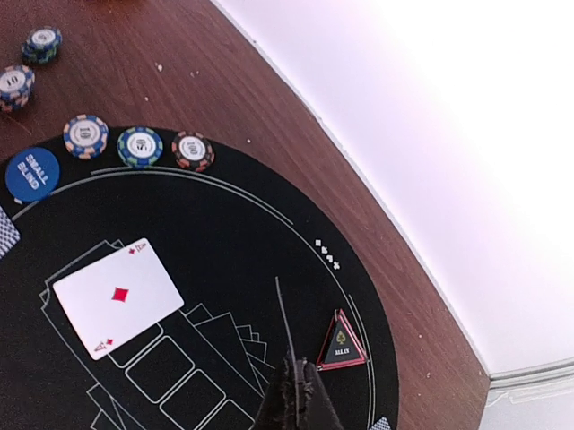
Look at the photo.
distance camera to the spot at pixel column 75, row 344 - 0.161 m.
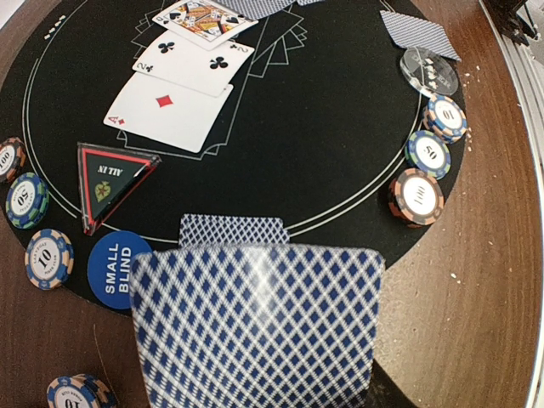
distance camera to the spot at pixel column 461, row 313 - 0.173 m.
